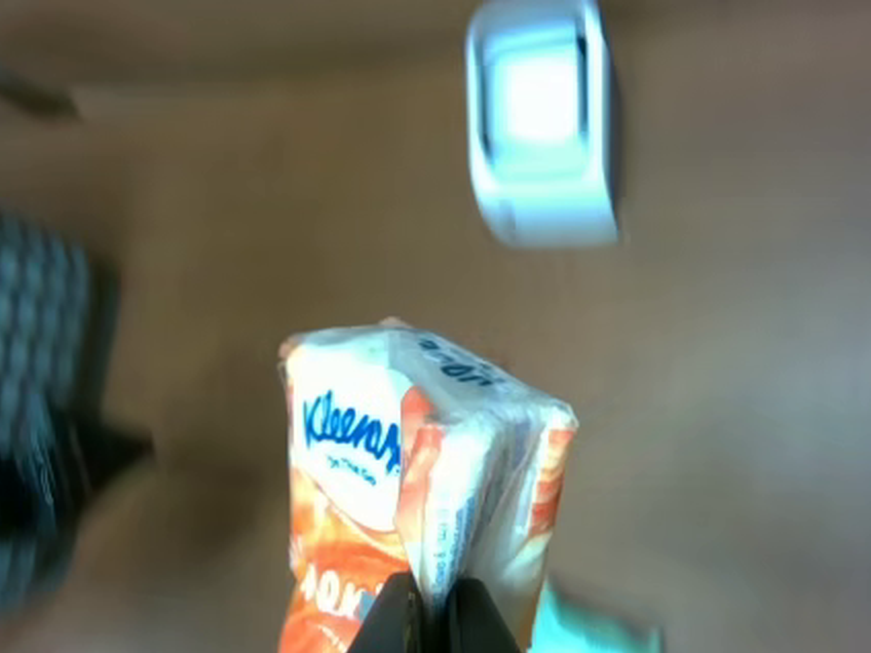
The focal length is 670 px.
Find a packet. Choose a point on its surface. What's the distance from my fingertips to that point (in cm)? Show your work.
Where the fingertips would meet: at (442, 611), depth ≈ 9.5 cm
Packet: at (430, 440), depth ≈ 8.6 cm
Forward = object depth - fingertip depth = 8.6 - 9.5 = -0.9 cm
Right of the fingertips ≈ -0.2 cm
Down from the fingertips ≈ -2.5 cm
Distance = sqrt(forward^2 + right^2 + down^2) = sqrt((-0.9)^2 + (-0.2)^2 + (-2.5)^2) = 2.7 cm
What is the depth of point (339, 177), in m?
0.57
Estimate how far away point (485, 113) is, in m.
0.43
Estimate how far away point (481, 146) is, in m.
0.43
